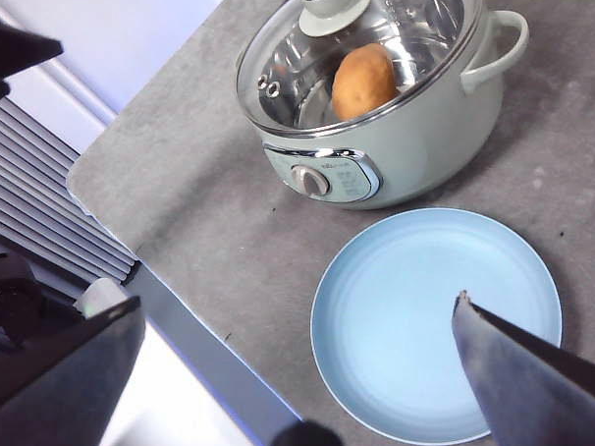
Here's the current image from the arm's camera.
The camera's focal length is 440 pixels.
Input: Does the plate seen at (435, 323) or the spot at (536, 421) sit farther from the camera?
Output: the plate seen at (435, 323)
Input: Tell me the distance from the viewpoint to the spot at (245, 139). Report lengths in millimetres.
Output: 632 millimetres
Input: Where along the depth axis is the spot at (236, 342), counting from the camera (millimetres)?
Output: 463 millimetres
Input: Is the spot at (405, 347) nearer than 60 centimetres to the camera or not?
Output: yes
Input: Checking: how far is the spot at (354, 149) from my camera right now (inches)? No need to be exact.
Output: 15 inches
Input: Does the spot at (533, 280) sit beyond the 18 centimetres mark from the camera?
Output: yes
